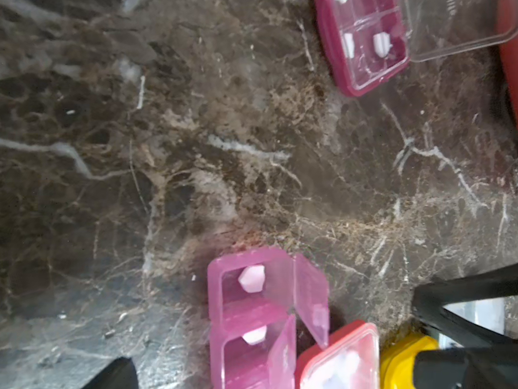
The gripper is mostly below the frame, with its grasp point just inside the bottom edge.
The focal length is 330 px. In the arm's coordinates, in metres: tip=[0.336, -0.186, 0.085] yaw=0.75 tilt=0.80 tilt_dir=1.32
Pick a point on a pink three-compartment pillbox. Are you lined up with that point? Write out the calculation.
Pink three-compartment pillbox: at (258, 354)
Going straight down, the gripper lands at: (192, 300)
Gap right in the picture ≈ 0.028 m
Gap up in the picture ≈ -0.029 m
Picture right, in the arm's axes = (cos(yaw), sin(yaw)) = (cos(0.75), sin(0.75)) = (0.732, 0.682)
Picture up, in the arm's axes = (-sin(yaw), cos(yaw)) = (-0.682, 0.732)
Move = gap right × picture right + gap up × picture up = 0.028 × (0.732, 0.682) + (-0.029) × (-0.682, 0.732) = (0.040, -0.002) m
Goal = tip + move = (0.336, -0.186) + (0.040, -0.002) = (0.376, -0.188) m
Distance to move = √(0.040² + (-0.002)²) = 0.040 m
Lined up (within 0.02 m)? 0.040 ≥ 0.02, so no
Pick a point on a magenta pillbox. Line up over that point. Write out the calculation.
Magenta pillbox: at (360, 18)
Going straight down, the gripper lands at: (192, 300)
Gap right in the picture ≈ 0.103 m
Gap up in the picture ≈ 0.140 m
Picture right, in the arm's axes = (cos(yaw), sin(yaw)) = (cos(0.75), sin(0.75)) = (0.732, 0.682)
Picture up, in the arm's axes = (-sin(yaw), cos(yaw)) = (-0.682, 0.732)
Move = gap right × picture right + gap up × picture up = 0.103 × (0.732, 0.682) + 0.140 × (-0.682, 0.732) = (-0.020, 0.173) m
Goal = tip + move = (0.336, -0.186) + (-0.020, 0.173) = (0.316, -0.013) m
Distance to move = √((-0.020)² + 0.173²) = 0.174 m
Lined up before moving (within 0.02 m)? 0.174 ≥ 0.02, so no
